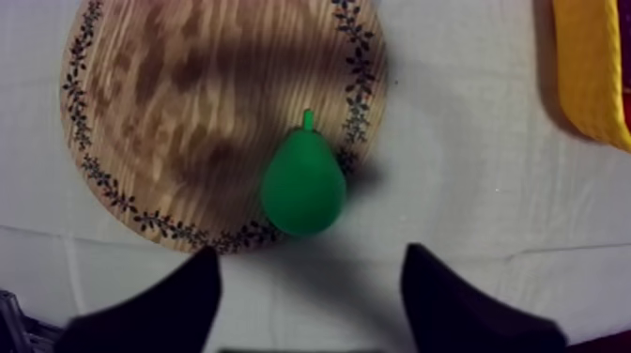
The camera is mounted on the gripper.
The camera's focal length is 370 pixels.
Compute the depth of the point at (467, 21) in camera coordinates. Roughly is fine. 28 cm
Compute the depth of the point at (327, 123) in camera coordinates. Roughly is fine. 29 cm
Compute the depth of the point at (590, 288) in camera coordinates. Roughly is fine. 33 cm
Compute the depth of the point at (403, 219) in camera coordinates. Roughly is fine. 31 cm
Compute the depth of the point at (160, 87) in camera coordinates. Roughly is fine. 28 cm
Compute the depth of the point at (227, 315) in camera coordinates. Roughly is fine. 32 cm
